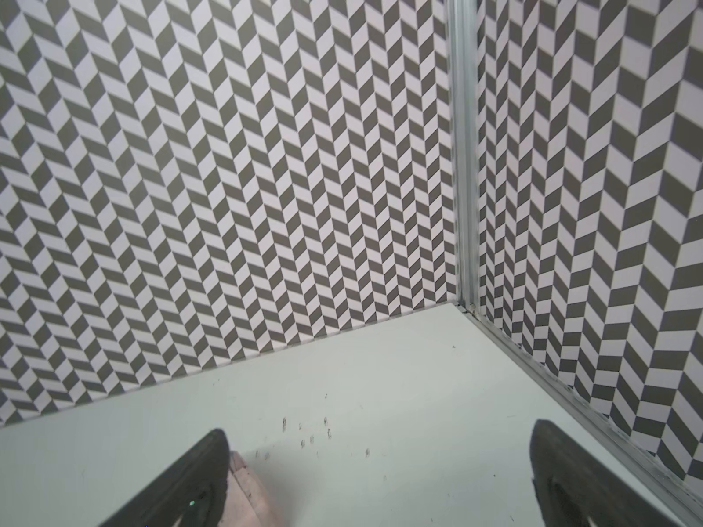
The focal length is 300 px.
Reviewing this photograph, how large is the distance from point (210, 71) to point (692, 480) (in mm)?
678

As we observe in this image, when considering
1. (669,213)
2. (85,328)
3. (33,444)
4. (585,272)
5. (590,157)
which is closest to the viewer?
(669,213)

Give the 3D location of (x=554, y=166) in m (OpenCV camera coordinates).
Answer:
(0.243, -0.109, 0.341)

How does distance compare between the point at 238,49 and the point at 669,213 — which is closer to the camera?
the point at 669,213

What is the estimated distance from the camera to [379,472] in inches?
10.57

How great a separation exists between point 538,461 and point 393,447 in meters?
0.254

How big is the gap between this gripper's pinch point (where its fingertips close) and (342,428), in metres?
0.259

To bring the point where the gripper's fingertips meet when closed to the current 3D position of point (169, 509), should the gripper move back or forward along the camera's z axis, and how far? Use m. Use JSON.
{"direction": "back", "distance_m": 0.032}

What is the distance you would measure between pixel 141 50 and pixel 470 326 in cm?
56.0

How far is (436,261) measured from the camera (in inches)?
21.01

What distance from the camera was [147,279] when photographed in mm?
474

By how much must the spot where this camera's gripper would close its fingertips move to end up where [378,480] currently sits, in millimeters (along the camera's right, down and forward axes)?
(20, 134, 171)

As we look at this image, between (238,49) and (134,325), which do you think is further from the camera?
(134,325)

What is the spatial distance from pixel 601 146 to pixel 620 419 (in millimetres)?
283

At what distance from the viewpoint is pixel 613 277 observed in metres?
0.290

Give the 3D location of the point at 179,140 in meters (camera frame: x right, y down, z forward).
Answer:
(-0.233, -0.156, 0.429)

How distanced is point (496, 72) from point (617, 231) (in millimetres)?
259

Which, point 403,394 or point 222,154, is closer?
point 403,394

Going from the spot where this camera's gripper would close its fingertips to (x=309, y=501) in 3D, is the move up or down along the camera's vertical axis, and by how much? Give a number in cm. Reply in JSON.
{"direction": "down", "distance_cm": 14.7}

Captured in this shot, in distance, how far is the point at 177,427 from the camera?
376 mm

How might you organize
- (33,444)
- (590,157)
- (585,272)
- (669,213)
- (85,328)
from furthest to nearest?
(85,328) > (33,444) > (585,272) > (590,157) > (669,213)

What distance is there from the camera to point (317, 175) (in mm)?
465

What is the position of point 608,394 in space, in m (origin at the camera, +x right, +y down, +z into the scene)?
(0.301, 0.144, 0.316)

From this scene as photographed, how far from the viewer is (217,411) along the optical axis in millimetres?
386

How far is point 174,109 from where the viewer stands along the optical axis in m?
0.418

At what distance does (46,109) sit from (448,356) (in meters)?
0.589

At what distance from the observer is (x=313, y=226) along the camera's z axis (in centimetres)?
48.6
